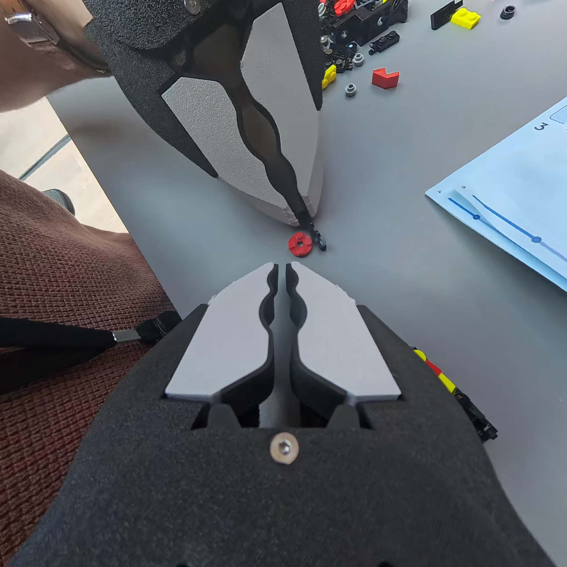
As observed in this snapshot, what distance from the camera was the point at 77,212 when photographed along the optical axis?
126.4 centimetres

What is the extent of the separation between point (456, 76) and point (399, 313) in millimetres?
166

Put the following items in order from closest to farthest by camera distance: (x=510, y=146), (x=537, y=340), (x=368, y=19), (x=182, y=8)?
(x=182, y=8) < (x=537, y=340) < (x=510, y=146) < (x=368, y=19)

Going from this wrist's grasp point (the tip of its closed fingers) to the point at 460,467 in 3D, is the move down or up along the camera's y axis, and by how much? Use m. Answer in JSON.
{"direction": "down", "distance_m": 0.049}

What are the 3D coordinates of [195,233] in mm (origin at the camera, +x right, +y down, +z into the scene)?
(-67, -38, 179)

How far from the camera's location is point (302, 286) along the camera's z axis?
4.13 inches

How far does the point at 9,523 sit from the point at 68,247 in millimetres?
146

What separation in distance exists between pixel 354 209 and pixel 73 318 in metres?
0.183

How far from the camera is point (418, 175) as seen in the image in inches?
5.94

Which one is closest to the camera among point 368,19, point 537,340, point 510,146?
point 537,340

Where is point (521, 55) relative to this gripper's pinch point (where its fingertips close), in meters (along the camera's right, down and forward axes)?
(0.154, -0.137, 0.010)

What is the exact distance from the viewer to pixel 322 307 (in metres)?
0.094

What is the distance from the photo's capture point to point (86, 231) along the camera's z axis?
21.1 centimetres

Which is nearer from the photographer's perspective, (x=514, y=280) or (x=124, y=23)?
(x=124, y=23)

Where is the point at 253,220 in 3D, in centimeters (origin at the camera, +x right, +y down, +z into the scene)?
(-2.1, -4.5, 17.0)

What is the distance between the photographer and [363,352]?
7.5 centimetres

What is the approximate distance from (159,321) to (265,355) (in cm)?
12.3

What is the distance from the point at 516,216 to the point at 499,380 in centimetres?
8.3

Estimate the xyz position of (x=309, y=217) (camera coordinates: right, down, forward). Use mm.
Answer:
(17, -43, 156)

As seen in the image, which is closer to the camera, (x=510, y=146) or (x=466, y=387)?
(x=466, y=387)

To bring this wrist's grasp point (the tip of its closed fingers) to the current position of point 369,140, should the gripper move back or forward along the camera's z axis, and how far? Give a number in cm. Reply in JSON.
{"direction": "forward", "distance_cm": 2.1}

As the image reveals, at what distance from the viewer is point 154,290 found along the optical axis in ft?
0.634

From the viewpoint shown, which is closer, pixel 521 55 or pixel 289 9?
pixel 289 9

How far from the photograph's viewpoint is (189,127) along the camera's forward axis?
11.6 cm

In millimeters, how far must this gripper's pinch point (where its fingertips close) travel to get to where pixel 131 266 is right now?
138

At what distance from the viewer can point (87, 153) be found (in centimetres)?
22.7

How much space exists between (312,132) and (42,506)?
0.204 m
